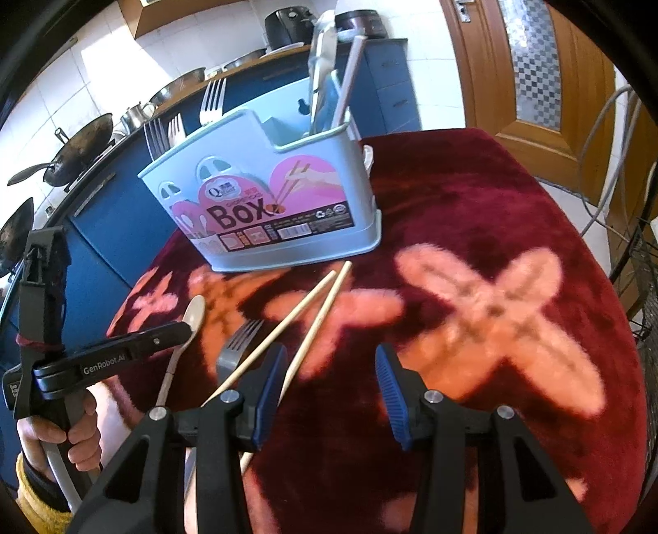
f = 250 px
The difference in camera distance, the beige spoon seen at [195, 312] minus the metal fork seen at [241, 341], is 3.6 centimeters.
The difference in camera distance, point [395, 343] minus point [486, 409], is 4.6 centimeters.
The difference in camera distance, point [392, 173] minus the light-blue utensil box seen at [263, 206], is 10.1 centimeters.
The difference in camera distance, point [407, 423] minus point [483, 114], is -86.7 centimeters.
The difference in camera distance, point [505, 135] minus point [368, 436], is 82.6 centimeters.
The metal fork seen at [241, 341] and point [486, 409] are 16.6 centimeters apart.
